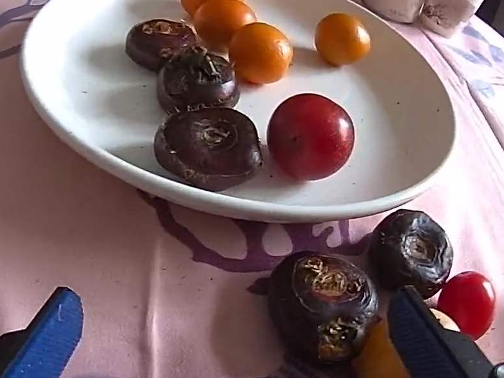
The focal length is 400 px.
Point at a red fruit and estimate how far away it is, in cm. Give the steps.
Pixel: (309, 128)
Opposite edges: (282, 102), (338, 169)
Size in the image = √((338 − 282)² + (169 − 102)²) = 87 px
Real size ≈ 3.7 cm
Depth = focal length × real size ÷ size in the image = 400 × 3.7 ÷ 87 = 17.0 cm
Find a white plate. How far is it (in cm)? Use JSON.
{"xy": [90, 93], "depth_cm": 19.7}
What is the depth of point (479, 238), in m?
0.195
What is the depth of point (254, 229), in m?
0.172
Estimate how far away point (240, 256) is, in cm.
16.2
